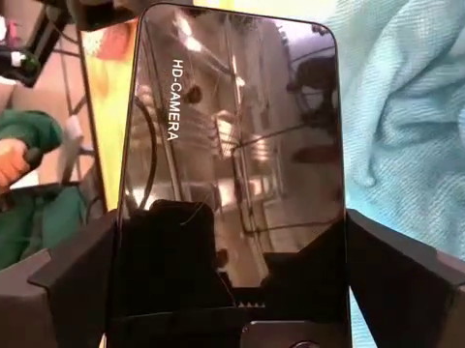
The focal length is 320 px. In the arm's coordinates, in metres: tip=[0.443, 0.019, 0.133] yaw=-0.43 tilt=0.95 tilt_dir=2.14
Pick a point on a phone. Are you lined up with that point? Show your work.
Phone: pixel (232, 188)
Going straight down, the gripper lands at: (241, 228)
Offset right in the image ≈ 0.009 m (measured in the arm's xy plane; from this camera angle, the point appears left of the landing spot)
Offset up in the image ≈ 0.013 m
Image right, in the arm's axes = (cos(yaw), sin(yaw)) = (cos(-0.43), sin(-0.43)) = (0.909, -0.417)
Image up, in the arm's axes = (-sin(yaw), cos(yaw)) = (0.417, 0.909)
Move = offset right · image right + offset up · image up = 0.009 · (0.909, -0.417) + 0.013 · (0.417, 0.909) = (0.014, 0.008) m
Goal = tip + move = (0.443, 0.019) + (0.014, 0.008) = (0.457, 0.027) m
Length of the move = √(0.014² + 0.008²) = 0.016 m
Lined up (within 0.02 m)? 0.016 < 0.02, so yes
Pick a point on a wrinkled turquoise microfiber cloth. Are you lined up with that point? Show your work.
Wrinkled turquoise microfiber cloth: pixel (429, 51)
Going straight down, the gripper lands at: (241, 228)
Offset right in the image ≈ 0.034 m
Offset up in the image ≈ 0.084 m
Image right, in the arm's axes = (cos(yaw), sin(yaw)) = (cos(-0.43), sin(-0.43)) = (0.909, -0.417)
Image up, in the arm's axes = (-sin(yaw), cos(yaw)) = (0.417, 0.909)
Move = offset right · image right + offset up · image up = 0.034 · (0.909, -0.417) + 0.084 · (0.417, 0.909) = (0.066, 0.062) m
Goal = tip + move = (0.443, 0.019) + (0.066, 0.062) = (0.509, 0.081) m
Length of the move = √(0.066² + 0.062²) = 0.091 m
Lined up (within 0.02 m)? 0.091 ≥ 0.02, so no
